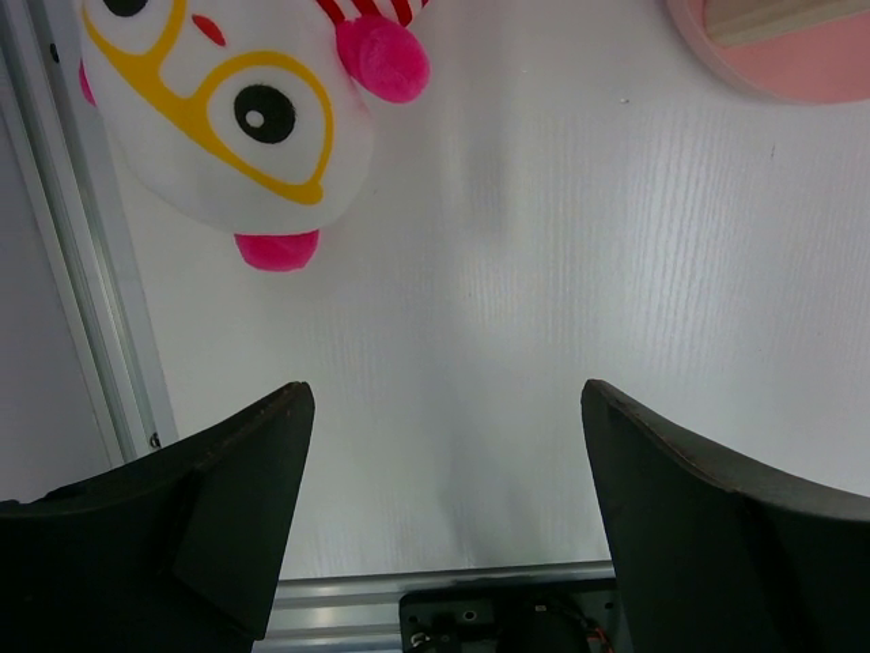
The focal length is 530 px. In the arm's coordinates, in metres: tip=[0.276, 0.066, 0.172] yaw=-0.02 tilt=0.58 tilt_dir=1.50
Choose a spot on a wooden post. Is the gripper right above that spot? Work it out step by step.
Wooden post: pixel (736, 21)
Spot straight below the gripper: (439, 281)
Error right in the picture ≈ 0.126 m
Error up in the picture ≈ 0.121 m
Picture right, in the arm's axes = (cos(yaw), sin(yaw)) = (cos(-0.02), sin(-0.02)) = (1.000, -0.020)
Picture up, in the arm's axes = (-sin(yaw), cos(yaw)) = (0.020, 1.000)
Move = error right × picture right + error up × picture up = 0.126 × (1.000, -0.020) + 0.121 × (0.020, 1.000) = (0.128, 0.118) m
New position = tip + move = (0.276, 0.066) + (0.128, 0.118) = (0.404, 0.184) m
Length of the move = √(0.128² + 0.118²) = 0.174 m
Lined up (within 0.02 m)? 0.174 ≥ 0.02, so no
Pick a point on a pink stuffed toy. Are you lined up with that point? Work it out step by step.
Pink stuffed toy: pixel (231, 102)
Spot straight below the gripper: (439, 281)
Error right in the picture ≈ -0.075 m
Error up in the picture ≈ 0.086 m
Picture right, in the arm's axes = (cos(yaw), sin(yaw)) = (cos(-0.02), sin(-0.02)) = (1.000, -0.020)
Picture up, in the arm's axes = (-sin(yaw), cos(yaw)) = (0.020, 1.000)
Move = error right × picture right + error up × picture up = -0.075 × (1.000, -0.020) + 0.086 × (0.020, 1.000) = (-0.073, 0.087) m
New position = tip + move = (0.276, 0.066) + (-0.073, 0.087) = (0.203, 0.153) m
Length of the move = √((-0.073)² + 0.087²) = 0.114 m
Lined up (within 0.02 m)? 0.114 ≥ 0.02, so no
